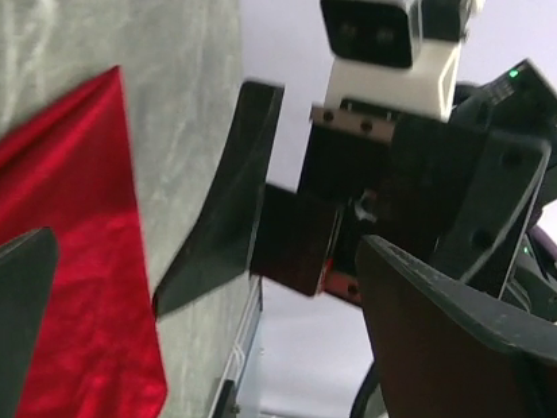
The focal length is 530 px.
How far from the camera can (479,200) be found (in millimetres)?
207

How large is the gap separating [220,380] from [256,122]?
0.43 m

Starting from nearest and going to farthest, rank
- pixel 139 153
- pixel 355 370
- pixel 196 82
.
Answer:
1. pixel 139 153
2. pixel 196 82
3. pixel 355 370

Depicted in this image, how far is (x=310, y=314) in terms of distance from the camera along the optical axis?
812mm

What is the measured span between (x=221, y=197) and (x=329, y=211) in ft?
0.18

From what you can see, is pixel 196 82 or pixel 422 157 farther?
pixel 196 82

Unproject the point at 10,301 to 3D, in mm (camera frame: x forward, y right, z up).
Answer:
(115, -61, -21)

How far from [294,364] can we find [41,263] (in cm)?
77.5

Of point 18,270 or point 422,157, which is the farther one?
point 422,157

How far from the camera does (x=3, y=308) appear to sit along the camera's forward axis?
111mm

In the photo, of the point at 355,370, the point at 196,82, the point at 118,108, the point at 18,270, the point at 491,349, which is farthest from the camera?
the point at 355,370

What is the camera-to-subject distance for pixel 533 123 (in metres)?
0.28

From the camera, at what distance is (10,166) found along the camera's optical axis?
0.19m

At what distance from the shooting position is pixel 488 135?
216 mm

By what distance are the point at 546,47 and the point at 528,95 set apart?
0.35 m

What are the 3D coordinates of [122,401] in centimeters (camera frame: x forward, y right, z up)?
(31.7, -9.5, -11.6)

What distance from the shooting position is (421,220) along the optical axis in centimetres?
24.0

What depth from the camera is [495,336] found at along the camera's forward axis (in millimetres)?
83

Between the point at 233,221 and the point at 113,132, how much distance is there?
0.08 m

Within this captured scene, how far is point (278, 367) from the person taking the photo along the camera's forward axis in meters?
0.88

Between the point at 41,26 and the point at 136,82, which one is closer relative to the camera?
the point at 41,26

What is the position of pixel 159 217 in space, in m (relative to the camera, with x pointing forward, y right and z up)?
(0.371, -0.085, -0.006)

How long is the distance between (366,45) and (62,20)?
139 mm
